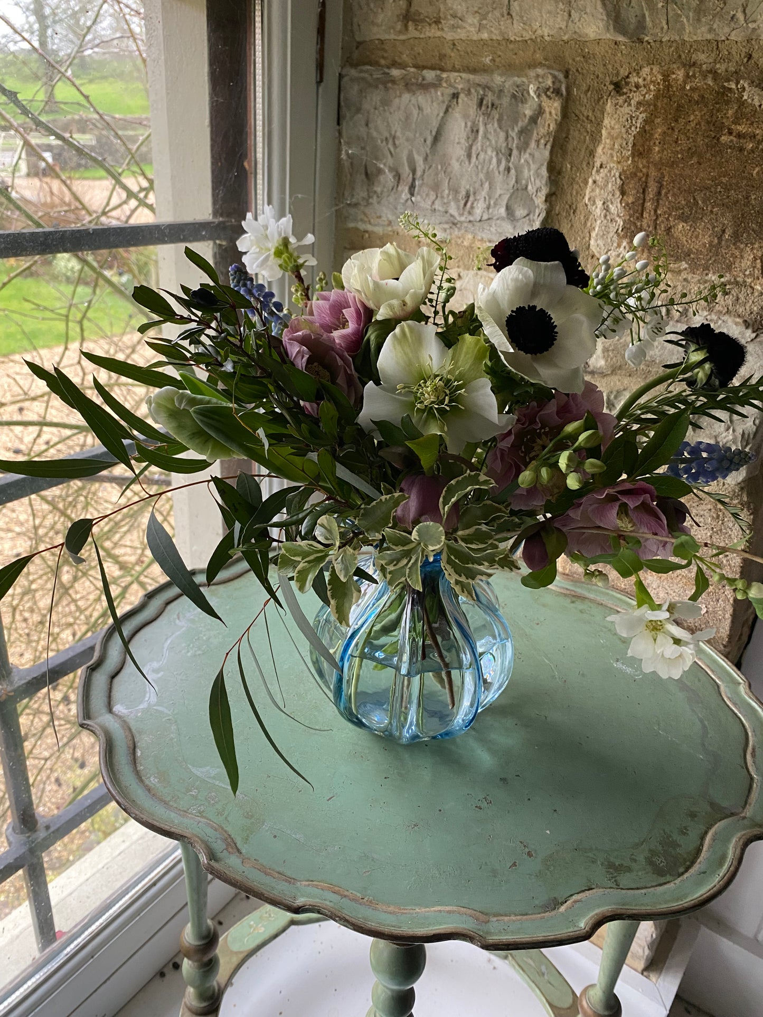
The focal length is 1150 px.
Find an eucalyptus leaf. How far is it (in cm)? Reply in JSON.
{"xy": [223, 728], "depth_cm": 71.8}
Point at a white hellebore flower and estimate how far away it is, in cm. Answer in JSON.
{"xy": [433, 387], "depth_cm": 68.8}
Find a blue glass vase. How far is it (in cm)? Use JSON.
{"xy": [416, 657], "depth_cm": 82.6}
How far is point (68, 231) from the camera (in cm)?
100.8
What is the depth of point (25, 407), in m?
1.049
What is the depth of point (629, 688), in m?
0.937
